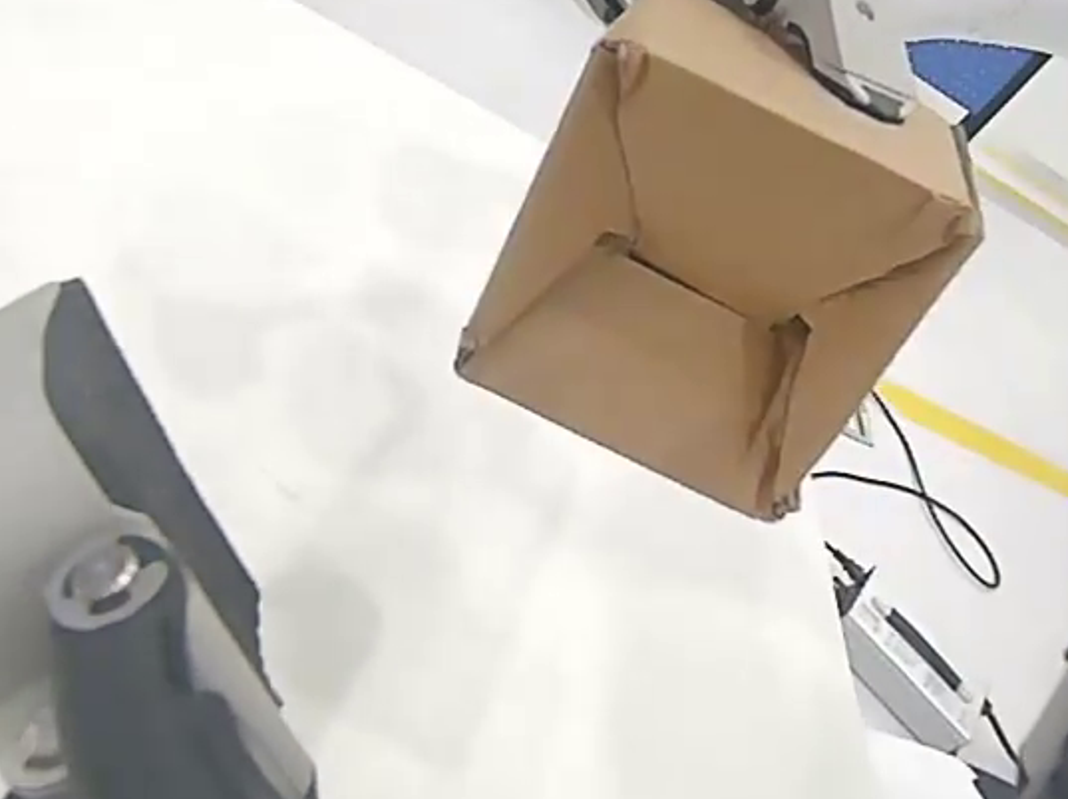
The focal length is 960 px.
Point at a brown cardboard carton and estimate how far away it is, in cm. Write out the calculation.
Position in the image: (720, 235)
Opposite edges: (539, 165), (902, 346)
Apparent span = √((902 − 539)² + (346 − 165)²) = 406 px
Actual span ≈ 7.7 cm
Depth = focal length × actual span / apparent span = 960 × 7.7 / 406 = 18.2 cm
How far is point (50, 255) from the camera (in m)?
0.37
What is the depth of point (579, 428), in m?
0.20
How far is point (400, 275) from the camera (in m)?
0.48
